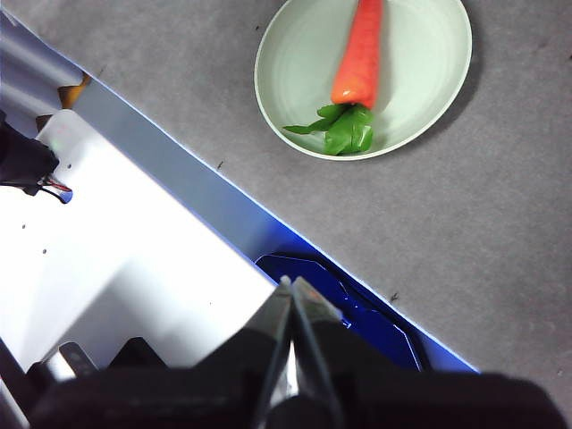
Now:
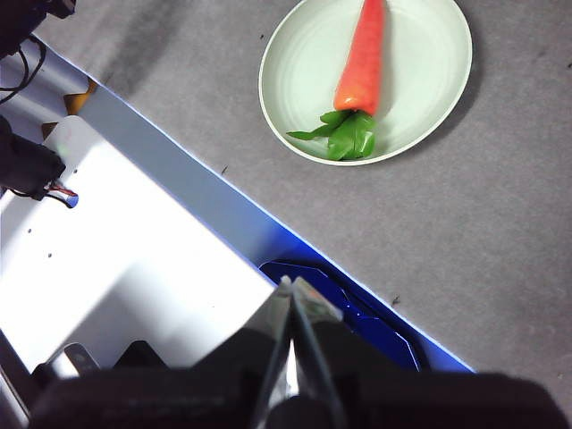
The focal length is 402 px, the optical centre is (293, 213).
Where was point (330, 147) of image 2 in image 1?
[327, 141]
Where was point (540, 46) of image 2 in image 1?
[541, 37]
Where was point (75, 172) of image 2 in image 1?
[69, 166]
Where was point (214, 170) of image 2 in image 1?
[210, 165]
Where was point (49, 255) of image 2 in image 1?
[44, 251]
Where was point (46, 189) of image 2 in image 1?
[40, 184]
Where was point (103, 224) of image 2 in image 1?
[97, 220]
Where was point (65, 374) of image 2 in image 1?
[61, 373]
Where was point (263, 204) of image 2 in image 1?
[259, 199]
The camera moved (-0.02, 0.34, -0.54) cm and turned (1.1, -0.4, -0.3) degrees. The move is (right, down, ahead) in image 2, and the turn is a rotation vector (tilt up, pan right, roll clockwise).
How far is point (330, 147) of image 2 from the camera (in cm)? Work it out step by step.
In image 1: (327, 141)
Lens distortion: small
Corrected for the turn = (327, 141) rotated by (-1.1, 0.4, 0.3) degrees = (330, 149)
Shift in y = 149 - 147 = 2 px, too small to triangulate
Estimated depth: about 37.3 cm
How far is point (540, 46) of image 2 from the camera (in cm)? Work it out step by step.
In image 1: (541, 37)
Lens distortion: small
Corrected for the turn = (541, 37) rotated by (-1.1, 0.4, 0.3) degrees = (544, 47)
Shift in x = 544 - 540 = 4 px, too small to triangulate
Estimated depth: about 35.5 cm
